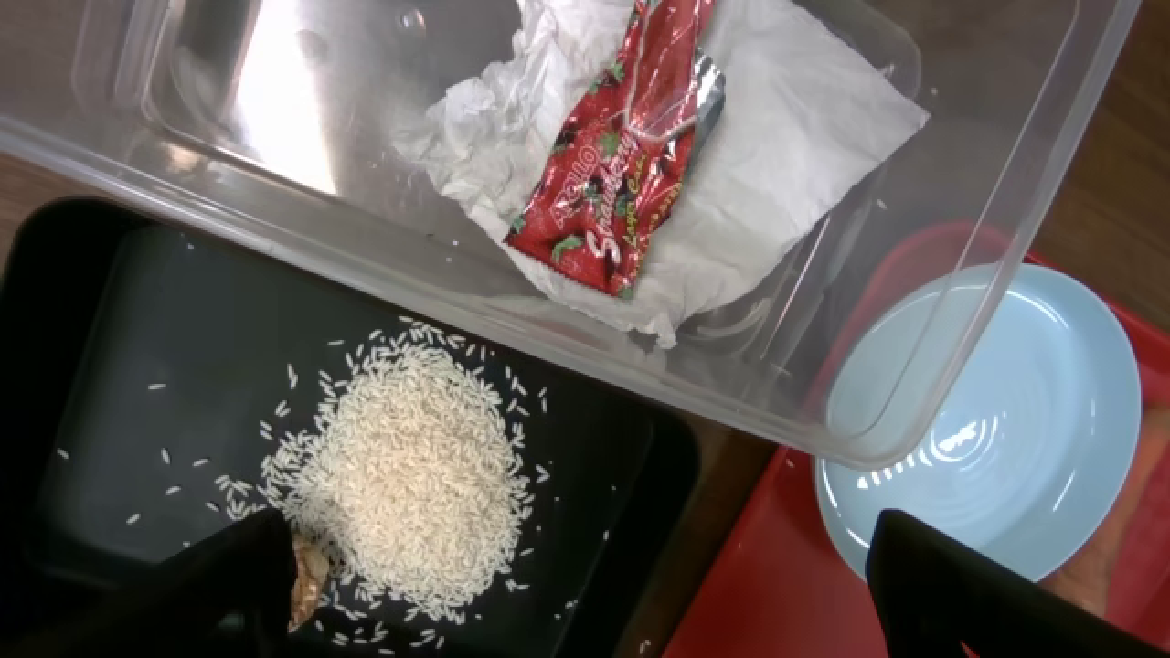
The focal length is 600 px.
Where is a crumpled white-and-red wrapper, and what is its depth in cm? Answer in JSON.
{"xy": [622, 154], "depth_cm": 23.6}
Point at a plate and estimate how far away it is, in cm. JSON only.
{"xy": [988, 421], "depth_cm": 32.0}
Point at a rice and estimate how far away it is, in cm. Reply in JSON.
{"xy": [412, 483], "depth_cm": 27.7}
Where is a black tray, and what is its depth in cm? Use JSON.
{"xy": [110, 368], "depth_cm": 25.1}
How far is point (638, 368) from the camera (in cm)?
18.8
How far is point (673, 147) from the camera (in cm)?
23.6
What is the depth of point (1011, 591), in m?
0.066
